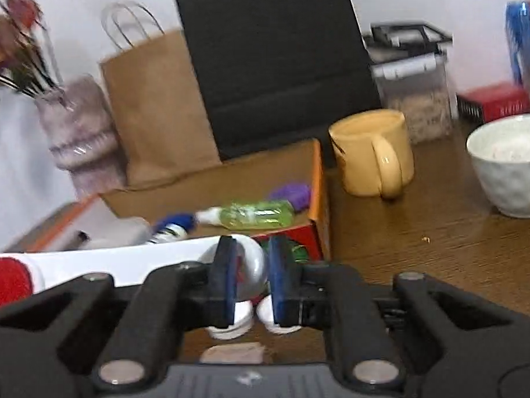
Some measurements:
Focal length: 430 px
Operator: Which direction of camera yaw, right or left, would bring the yellow mug closer to the middle of the image?
Robot: right
Operator: If the green bottle located at (256, 215) were pushed straight toward the yellow mug, which way would it move from the camera's view, right or left?
Robot: right
